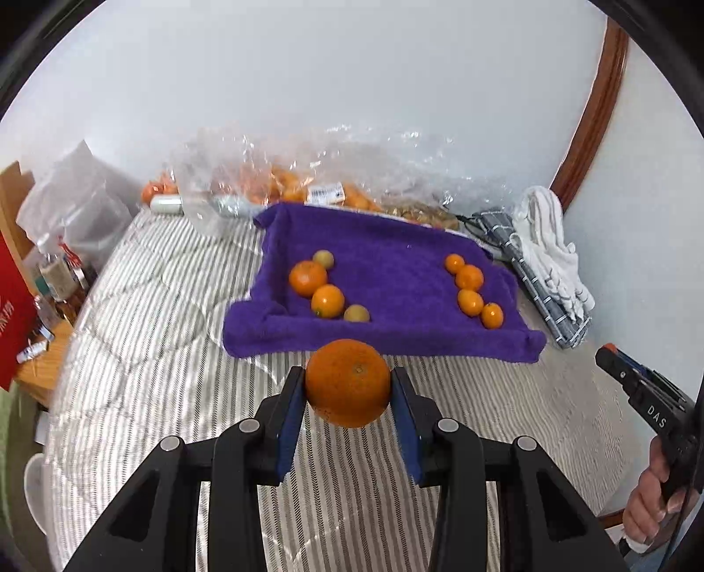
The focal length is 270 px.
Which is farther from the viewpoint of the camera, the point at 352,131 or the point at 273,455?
the point at 352,131

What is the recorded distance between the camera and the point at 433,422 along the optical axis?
0.257ft

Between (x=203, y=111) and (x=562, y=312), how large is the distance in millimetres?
751

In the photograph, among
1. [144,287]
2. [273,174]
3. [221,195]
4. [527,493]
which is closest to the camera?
[527,493]

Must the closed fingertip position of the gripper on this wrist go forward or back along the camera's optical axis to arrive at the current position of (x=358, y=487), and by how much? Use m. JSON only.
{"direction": "forward", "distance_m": 0.048}

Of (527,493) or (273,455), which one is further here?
(273,455)

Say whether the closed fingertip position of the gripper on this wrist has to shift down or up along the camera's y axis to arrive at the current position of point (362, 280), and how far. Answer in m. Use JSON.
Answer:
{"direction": "up", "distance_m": 0.065}

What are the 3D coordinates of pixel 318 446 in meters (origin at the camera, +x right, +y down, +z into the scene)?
(-0.024, 0.114, 0.197)

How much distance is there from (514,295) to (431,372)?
205 millimetres

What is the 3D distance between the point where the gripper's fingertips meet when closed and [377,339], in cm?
12.5

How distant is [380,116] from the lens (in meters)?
0.409

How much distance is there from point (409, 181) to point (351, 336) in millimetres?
329

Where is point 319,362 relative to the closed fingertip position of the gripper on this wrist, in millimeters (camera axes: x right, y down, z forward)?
(-12, -11, -21)

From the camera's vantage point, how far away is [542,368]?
1.045ft

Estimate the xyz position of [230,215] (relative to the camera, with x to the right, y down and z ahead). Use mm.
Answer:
(-168, -129, 347)

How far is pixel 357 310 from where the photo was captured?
0.268m

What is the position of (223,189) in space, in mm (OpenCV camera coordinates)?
(-179, -167, 337)

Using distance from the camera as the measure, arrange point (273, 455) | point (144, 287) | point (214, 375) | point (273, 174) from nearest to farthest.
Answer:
point (273, 455)
point (214, 375)
point (144, 287)
point (273, 174)

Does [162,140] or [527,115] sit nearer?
[162,140]

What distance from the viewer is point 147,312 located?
23.0cm

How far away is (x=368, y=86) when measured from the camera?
1.190 ft

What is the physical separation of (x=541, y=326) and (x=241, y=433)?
485mm

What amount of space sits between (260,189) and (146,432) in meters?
0.337

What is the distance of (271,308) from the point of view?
227mm

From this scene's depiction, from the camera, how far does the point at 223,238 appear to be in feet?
1.090

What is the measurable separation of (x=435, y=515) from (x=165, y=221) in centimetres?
48.8

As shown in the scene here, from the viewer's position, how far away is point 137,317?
0.732 ft
